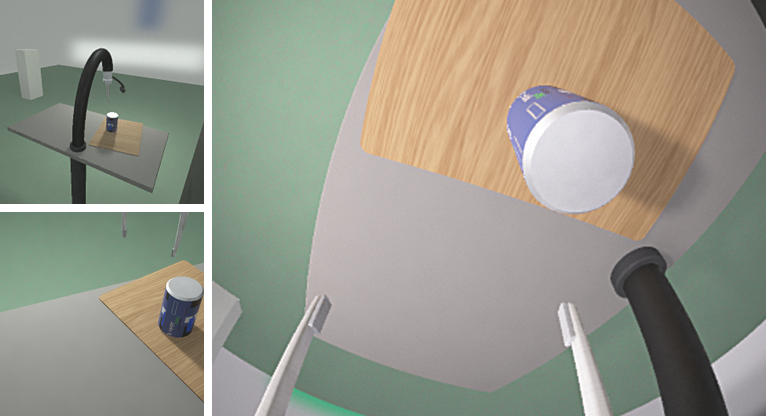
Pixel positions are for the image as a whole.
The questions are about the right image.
The spot at (244, 221) lies at a distance from the can at pixel (569, 149) of about 62.9 in.
In camera coordinates, the can at pixel (569, 149) has a depth of 5.7 in.
As the crow flies, the spot at (381, 301) to the spot at (699, 123) is 20.1 in.
The spot at (381, 301) sits 14.8 in from the camera.
Checking the spot at (244, 221) against the spot at (365, 286), the farther from the camera turns out to be the spot at (244, 221).
The spot at (735, 118) has a depth from the camera of 9.0 in.
The spot at (747, 267) appears at a camera distance of 51.8 in.
The scene depth at the spot at (401, 137) is 9.7 in.
